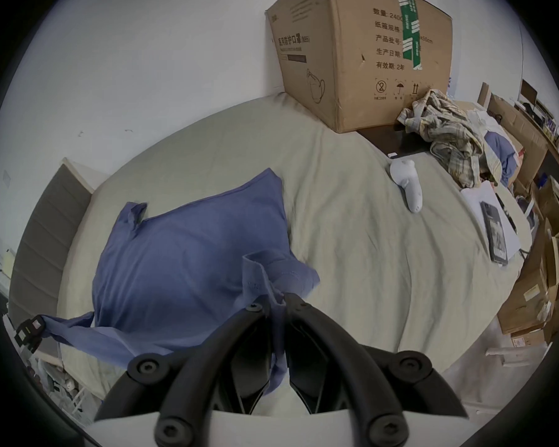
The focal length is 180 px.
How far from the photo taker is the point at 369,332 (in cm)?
20.0

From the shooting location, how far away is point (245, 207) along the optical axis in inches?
14.41

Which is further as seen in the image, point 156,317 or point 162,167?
point 162,167

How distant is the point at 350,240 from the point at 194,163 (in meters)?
0.515

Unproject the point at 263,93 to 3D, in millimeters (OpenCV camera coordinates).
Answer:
(-90, -716, 805)

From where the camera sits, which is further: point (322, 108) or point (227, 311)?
point (322, 108)

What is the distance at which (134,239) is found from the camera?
0.390 m

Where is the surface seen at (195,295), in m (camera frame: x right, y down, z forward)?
(-0.150, 0.129, 0.276)

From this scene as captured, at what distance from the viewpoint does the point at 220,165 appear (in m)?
0.473

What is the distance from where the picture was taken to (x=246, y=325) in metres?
0.073

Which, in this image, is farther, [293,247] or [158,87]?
[158,87]

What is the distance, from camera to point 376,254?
0.260 meters

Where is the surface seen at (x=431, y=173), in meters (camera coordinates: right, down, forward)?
(0.378, -0.122, 0.322)

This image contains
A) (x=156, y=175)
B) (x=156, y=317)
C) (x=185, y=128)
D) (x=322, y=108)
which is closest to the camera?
(x=156, y=317)

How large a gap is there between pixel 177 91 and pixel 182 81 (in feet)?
0.196

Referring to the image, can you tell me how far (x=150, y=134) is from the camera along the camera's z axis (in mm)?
768

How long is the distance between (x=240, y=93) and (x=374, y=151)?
787 mm

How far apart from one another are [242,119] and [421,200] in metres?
0.695

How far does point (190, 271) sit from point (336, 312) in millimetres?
267

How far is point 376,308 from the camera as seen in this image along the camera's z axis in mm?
217

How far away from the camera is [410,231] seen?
0.869 feet

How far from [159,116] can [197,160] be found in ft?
1.889

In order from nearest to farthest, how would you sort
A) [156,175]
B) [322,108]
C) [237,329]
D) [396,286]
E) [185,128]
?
[237,329] → [396,286] → [322,108] → [156,175] → [185,128]
